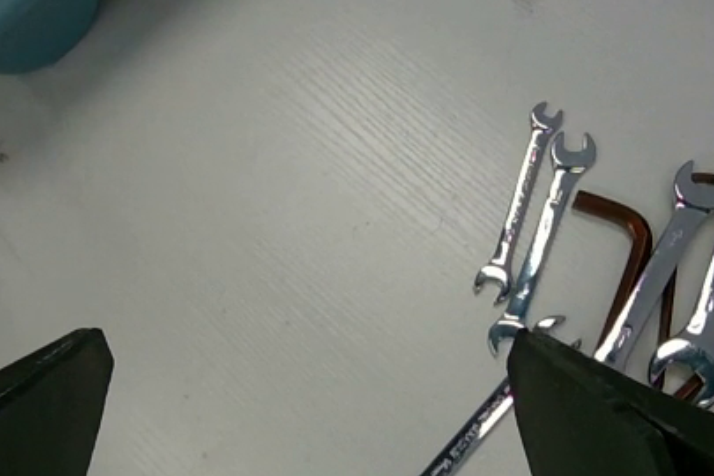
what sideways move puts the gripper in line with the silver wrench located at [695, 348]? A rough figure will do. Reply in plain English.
20 cm to the right, more or less.
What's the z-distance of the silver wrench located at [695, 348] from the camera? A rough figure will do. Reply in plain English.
About 35 cm.
